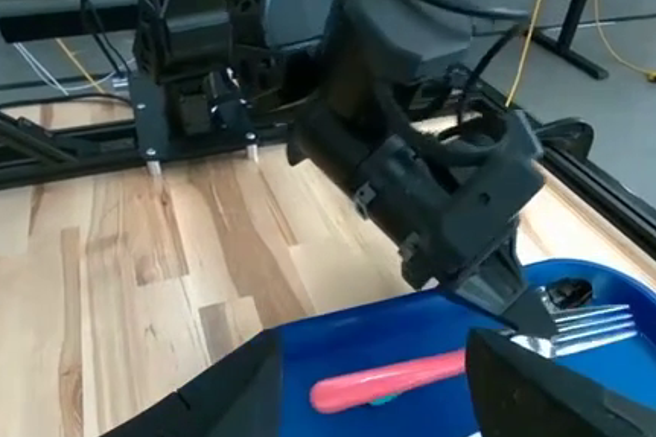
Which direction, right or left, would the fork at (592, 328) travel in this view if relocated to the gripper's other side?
left
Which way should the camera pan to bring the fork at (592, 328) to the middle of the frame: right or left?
right
